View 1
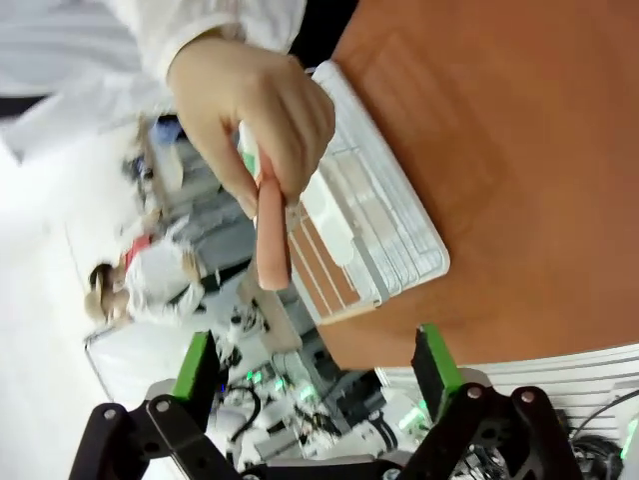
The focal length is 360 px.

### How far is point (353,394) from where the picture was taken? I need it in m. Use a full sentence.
Seen from the camera, point (353,394) lies at a depth of 2.15 m.

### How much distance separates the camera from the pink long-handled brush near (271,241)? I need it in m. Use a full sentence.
Relative to the camera, the pink long-handled brush near (271,241) sits at a depth of 0.22 m.

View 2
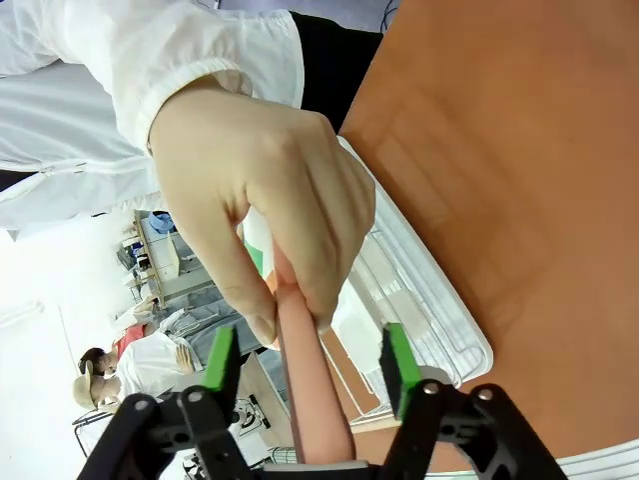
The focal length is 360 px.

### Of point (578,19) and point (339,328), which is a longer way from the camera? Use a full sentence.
Comparing how far point (578,19) and point (339,328) are from the camera, the farther is point (339,328).

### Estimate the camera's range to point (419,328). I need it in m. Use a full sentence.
The distance between the camera and point (419,328) comes out to 0.42 m.

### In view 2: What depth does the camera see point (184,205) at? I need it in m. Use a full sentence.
From the lens, point (184,205) is about 0.18 m away.

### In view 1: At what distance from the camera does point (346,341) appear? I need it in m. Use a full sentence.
Relative to the camera, point (346,341) sits at a depth of 1.06 m.

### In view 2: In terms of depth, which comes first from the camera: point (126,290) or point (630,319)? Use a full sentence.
Out of point (126,290) and point (630,319), closest to the camera is point (630,319).

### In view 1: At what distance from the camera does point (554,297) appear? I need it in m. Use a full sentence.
Relative to the camera, point (554,297) sits at a depth of 0.40 m.

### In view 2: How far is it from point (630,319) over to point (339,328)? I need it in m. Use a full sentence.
distance from point (630,319) to point (339,328) is roughly 0.34 m

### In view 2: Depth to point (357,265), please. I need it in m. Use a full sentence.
From where the picture was taken, point (357,265) is about 0.44 m away.

